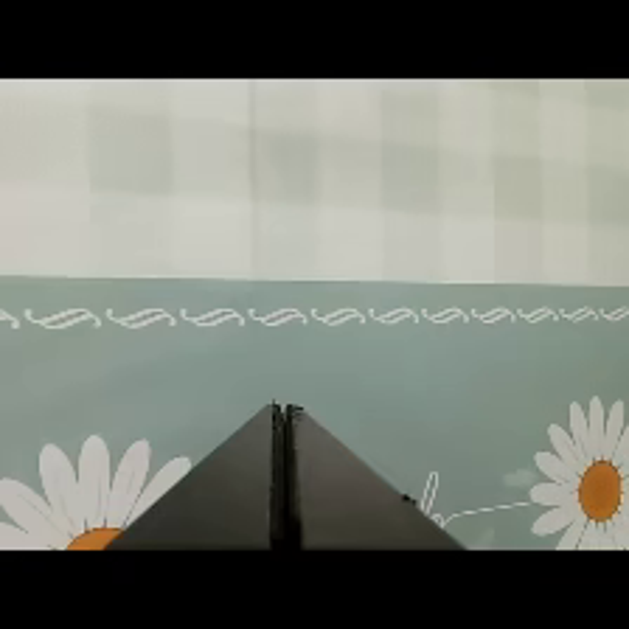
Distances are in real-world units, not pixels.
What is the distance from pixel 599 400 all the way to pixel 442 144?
195mm

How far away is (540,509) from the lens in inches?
16.19

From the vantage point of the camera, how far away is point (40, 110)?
0.30 meters

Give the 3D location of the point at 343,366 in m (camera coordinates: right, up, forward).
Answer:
(0.027, -0.022, 0.358)

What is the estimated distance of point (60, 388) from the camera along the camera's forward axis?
0.30m

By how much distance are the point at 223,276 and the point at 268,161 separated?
0.214ft

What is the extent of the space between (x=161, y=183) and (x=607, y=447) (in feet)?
1.07

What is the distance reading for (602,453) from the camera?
0.43 m

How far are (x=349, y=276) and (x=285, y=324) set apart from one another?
0.152ft

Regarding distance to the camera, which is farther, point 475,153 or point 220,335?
point 475,153

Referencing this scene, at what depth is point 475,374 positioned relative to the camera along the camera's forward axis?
39.5 cm

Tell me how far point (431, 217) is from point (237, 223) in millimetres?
118

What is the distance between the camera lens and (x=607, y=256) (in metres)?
0.45

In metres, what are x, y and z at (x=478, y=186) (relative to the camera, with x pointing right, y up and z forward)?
(0.111, 0.083, 0.403)

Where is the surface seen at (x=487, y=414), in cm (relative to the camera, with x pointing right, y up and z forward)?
(11.4, -5.2, 39.7)

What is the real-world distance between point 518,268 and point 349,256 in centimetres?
11.8

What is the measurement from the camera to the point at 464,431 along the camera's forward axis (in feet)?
1.28

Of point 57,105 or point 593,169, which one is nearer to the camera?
point 57,105

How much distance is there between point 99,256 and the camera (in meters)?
0.31

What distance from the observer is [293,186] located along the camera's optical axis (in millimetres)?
351
